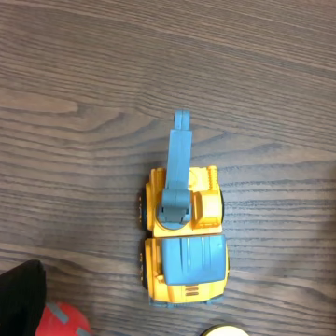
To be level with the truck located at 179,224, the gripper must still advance 90 mm.
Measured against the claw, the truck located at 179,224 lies left.
